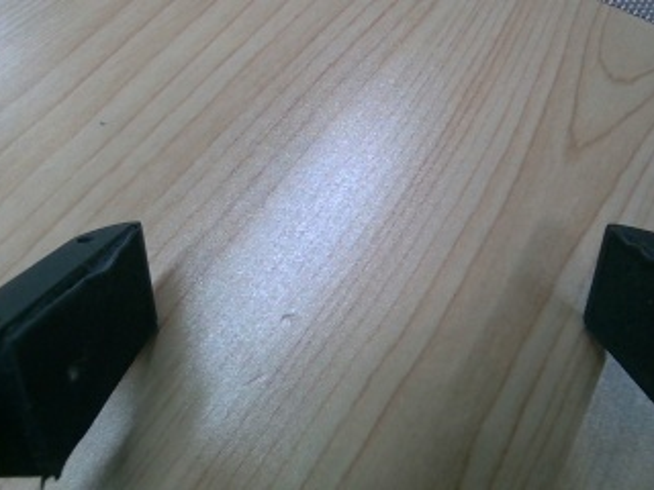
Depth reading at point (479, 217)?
105 millimetres.
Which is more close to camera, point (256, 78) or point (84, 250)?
Point (84, 250).
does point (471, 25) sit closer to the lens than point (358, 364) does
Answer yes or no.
No.
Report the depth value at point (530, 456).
85 millimetres.
